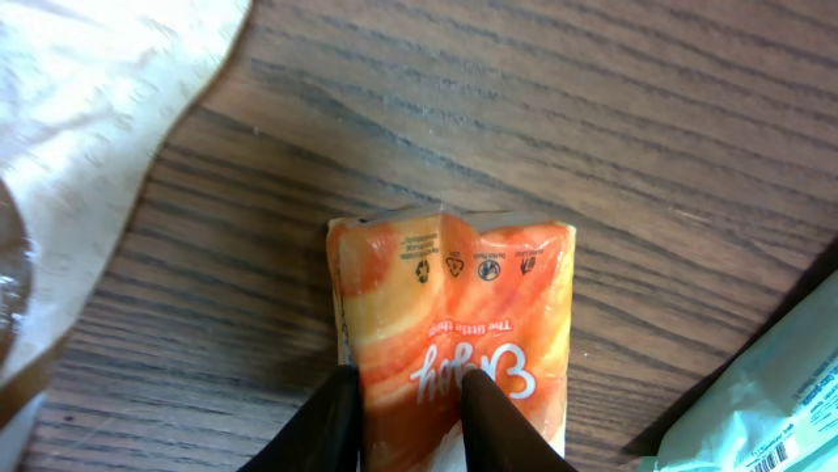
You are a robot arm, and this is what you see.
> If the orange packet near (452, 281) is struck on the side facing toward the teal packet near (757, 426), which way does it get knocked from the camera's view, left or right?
Left
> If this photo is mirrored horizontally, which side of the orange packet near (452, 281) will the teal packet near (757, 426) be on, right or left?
Left
